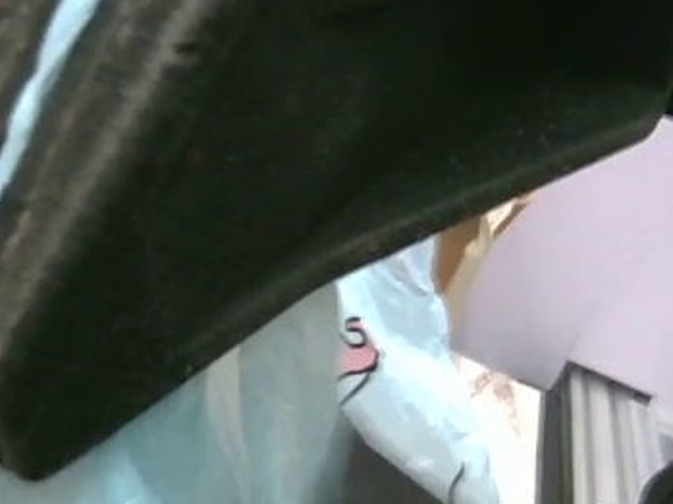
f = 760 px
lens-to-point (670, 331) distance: 30.4 inches
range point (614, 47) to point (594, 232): 27.7 inches
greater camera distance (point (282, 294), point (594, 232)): point (594, 232)
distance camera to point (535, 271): 30.9 inches
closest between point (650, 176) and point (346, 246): point (346, 246)
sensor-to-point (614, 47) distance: 3.4 inches
